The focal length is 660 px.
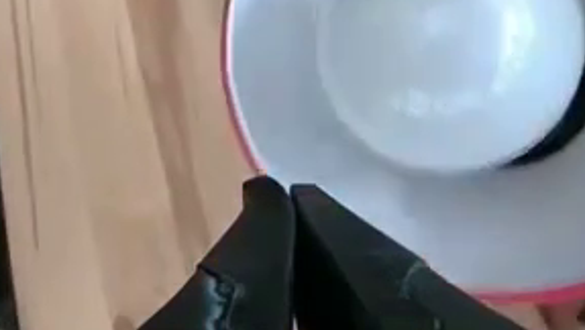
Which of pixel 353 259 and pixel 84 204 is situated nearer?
pixel 353 259

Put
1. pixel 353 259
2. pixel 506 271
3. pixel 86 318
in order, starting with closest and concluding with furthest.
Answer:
pixel 353 259, pixel 506 271, pixel 86 318

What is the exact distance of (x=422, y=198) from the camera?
0.473ft

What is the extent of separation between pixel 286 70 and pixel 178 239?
17.3 cm

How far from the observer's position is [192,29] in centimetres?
32.4

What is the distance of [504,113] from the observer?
13.5 cm

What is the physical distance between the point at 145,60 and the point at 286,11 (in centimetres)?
19.5

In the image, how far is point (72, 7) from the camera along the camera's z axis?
1.158 feet

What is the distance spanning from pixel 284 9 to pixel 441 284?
0.091 m

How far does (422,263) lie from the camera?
78mm

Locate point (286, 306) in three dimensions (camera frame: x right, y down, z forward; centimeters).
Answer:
(-0.1, 1.4, 6.8)

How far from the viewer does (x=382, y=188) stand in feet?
0.472

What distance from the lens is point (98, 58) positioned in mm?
340

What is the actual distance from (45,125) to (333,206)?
0.931ft

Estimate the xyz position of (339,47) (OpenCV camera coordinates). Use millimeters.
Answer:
(10, -25, 141)

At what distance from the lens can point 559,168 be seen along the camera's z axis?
14.4 centimetres

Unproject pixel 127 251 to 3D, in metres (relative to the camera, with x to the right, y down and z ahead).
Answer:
(-0.078, 0.041, 0.312)

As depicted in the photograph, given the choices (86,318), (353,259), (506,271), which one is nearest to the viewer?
(353,259)

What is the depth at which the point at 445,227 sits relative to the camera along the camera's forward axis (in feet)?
0.460

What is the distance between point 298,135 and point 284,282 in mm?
75

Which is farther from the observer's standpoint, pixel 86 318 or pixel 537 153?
pixel 86 318
